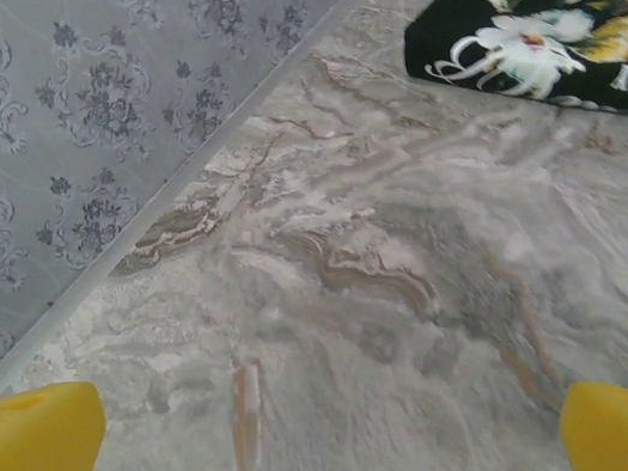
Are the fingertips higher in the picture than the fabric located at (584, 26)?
No.
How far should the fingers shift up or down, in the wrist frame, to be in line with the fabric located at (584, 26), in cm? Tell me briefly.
Should be 6.5cm up.
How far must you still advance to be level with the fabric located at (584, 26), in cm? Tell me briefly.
19.4cm more.
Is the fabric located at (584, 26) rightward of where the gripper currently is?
yes
